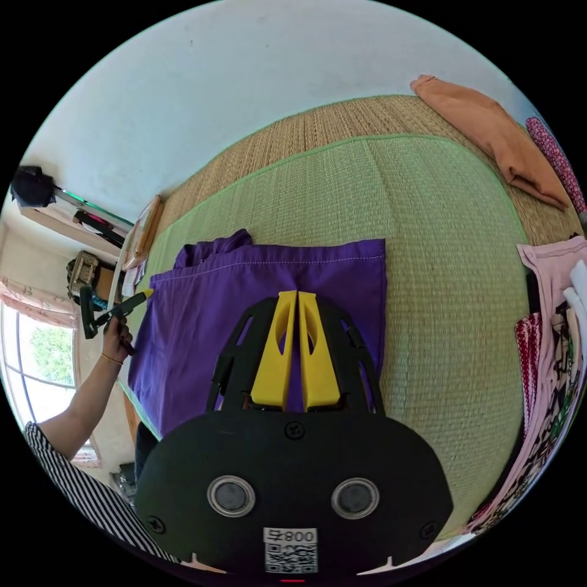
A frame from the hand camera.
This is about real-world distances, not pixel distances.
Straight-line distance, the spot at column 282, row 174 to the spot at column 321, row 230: 20 cm.
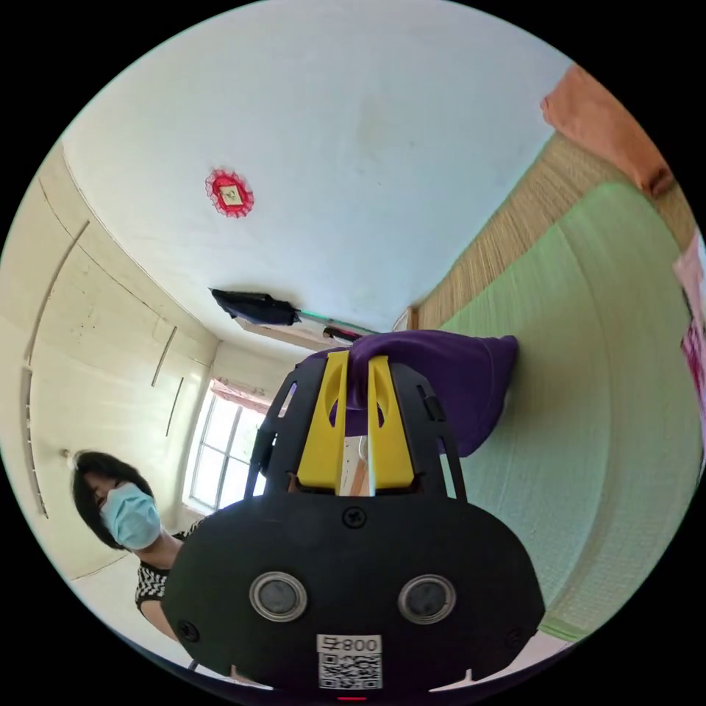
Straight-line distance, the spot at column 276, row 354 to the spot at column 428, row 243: 338 cm.
